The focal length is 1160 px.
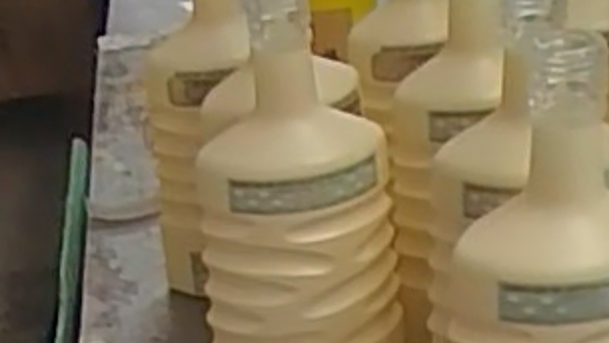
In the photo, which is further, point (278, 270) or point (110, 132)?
point (110, 132)

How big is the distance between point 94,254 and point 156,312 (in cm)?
8.0

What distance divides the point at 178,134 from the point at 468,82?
19.4cm

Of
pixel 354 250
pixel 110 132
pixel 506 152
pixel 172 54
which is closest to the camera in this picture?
pixel 506 152

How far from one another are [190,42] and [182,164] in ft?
0.257

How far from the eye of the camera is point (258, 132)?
57.6cm

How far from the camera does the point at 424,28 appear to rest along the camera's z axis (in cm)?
71.9

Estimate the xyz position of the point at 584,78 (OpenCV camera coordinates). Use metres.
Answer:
(0.111, -0.037, 0.464)

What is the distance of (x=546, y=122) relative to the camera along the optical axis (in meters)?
0.483

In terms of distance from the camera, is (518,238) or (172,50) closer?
(518,238)

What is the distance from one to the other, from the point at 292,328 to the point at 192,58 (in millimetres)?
187

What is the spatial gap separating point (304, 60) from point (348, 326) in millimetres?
146

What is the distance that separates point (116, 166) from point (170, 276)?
0.204 metres

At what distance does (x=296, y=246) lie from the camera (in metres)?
0.588

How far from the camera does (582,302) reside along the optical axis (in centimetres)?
47.2

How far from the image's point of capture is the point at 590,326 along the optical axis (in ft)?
1.564

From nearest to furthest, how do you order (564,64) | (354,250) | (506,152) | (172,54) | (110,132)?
(564,64) < (506,152) < (354,250) < (172,54) < (110,132)

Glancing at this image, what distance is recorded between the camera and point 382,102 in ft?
2.400

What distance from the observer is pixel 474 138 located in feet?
1.888

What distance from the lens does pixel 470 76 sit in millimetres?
635

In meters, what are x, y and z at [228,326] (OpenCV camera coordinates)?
(-0.041, 0.083, 0.620)

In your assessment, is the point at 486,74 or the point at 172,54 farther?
the point at 172,54

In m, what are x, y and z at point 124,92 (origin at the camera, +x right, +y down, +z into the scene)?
(-0.170, -0.074, 1.103)
